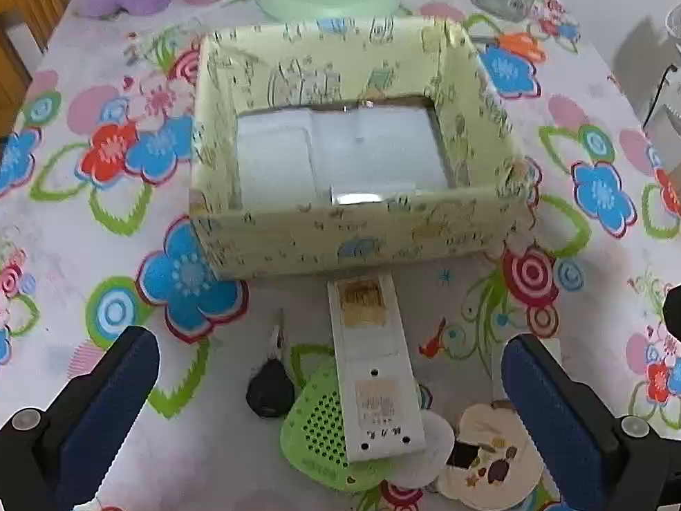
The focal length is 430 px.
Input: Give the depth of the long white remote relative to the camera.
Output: about 226 mm
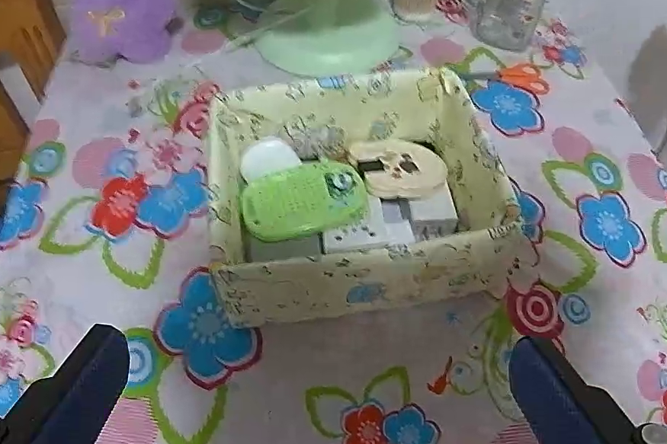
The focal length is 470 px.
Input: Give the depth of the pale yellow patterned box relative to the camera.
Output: about 371 mm
